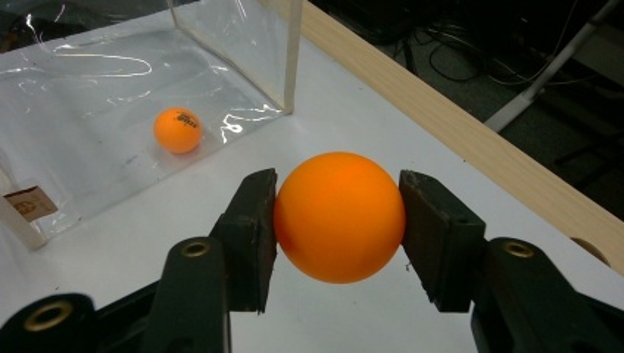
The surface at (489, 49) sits 154 cm from the camera.
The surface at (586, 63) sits 121 cm from the camera.
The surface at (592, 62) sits 119 cm from the camera.
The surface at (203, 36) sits 39 cm from the camera.
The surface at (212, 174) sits 29 cm from the camera.
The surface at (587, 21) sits 112 cm from the camera.
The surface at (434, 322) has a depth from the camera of 24 cm.
